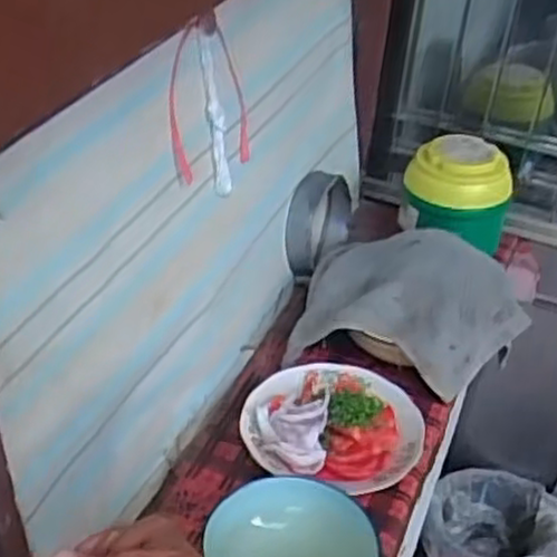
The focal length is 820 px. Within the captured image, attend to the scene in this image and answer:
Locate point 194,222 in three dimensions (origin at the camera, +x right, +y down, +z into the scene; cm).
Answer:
(-8.5, -5.2, 83.7)

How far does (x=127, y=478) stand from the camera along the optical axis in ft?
2.57

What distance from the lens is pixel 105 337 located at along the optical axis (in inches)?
28.30

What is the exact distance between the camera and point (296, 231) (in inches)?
42.59

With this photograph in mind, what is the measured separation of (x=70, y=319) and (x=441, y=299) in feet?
1.48

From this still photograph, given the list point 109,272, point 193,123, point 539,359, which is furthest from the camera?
point 539,359

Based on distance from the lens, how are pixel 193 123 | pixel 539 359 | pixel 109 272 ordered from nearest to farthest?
pixel 109 272 → pixel 193 123 → pixel 539 359

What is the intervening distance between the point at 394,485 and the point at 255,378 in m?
0.25

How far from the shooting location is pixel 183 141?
79.9 centimetres

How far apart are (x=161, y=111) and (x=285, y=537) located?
414 millimetres

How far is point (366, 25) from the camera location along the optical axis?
1177mm

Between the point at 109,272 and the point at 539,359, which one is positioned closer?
the point at 109,272

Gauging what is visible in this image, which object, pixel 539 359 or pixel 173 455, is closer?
pixel 173 455

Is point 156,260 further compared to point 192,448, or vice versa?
point 192,448

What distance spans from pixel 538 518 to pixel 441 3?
2.880ft

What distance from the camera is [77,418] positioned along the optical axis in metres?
0.68

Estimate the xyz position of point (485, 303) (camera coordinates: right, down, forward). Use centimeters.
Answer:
(23.3, 3.2, 94.9)

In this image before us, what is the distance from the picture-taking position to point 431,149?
1.14 metres

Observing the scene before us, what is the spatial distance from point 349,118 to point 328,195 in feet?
0.59

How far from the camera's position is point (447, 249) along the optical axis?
979 mm

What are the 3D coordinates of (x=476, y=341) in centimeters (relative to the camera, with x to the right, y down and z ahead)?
(22.2, 7.4, 93.7)

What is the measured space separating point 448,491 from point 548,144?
2.109ft

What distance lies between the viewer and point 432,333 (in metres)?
0.93
